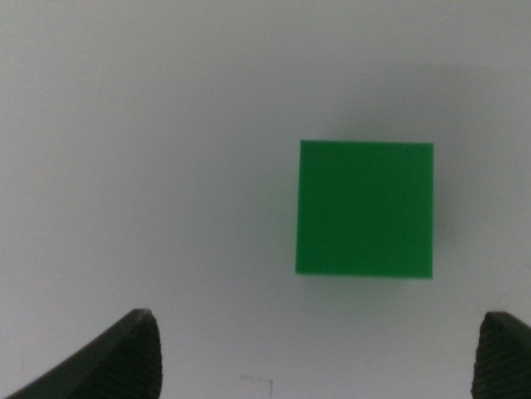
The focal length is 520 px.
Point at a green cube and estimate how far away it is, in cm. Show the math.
Position in the image: (365, 208)
Edge pixels: (364, 276), (367, 141)
Size in the image = √((367 − 364)² + (276 − 141)²) = 135 px
Actual size ≈ 4.8 cm
Depth = focal length × actual size / size in the image = 520 × 4.8 / 135 = 18.5 cm
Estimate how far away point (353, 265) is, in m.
0.186
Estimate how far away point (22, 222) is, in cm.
24.6
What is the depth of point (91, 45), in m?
0.252
